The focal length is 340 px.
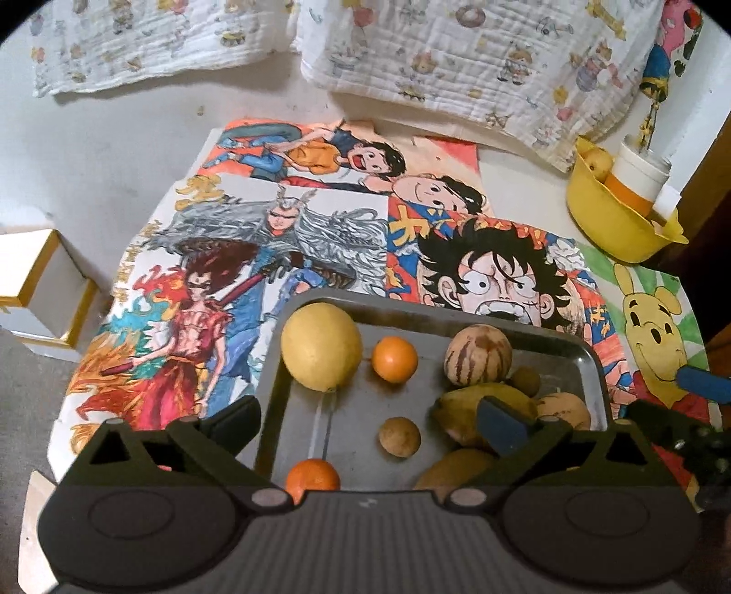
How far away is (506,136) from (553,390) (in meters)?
0.37

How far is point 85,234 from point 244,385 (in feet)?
2.51

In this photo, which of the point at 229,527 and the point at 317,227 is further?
the point at 317,227

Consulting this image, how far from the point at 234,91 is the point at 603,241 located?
1.852 ft

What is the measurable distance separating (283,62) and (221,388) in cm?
41.5

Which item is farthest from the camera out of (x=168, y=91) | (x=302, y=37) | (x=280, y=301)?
(x=168, y=91)

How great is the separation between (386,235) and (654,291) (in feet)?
1.37

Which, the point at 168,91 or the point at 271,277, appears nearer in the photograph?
the point at 271,277

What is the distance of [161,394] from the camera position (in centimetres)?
21.8

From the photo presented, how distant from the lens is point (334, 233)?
1.072 ft

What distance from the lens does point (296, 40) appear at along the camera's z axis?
31.6 centimetres

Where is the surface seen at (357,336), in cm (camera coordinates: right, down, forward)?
(-0.8, 1.3, 22.5)

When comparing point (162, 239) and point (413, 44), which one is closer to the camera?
point (162, 239)

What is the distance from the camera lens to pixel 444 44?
305mm

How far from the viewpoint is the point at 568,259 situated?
373 millimetres

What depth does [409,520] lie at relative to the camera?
0.173 feet

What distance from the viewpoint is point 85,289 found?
2.420ft

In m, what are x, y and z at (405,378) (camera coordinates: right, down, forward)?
(0.026, 0.044, 0.240)

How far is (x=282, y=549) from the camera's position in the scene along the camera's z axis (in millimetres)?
44

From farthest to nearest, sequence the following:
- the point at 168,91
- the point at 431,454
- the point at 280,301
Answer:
the point at 168,91 > the point at 280,301 > the point at 431,454

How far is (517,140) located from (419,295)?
326mm

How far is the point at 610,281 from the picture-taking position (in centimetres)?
37.0

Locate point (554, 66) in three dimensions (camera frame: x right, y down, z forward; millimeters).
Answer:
(241, -326, 299)
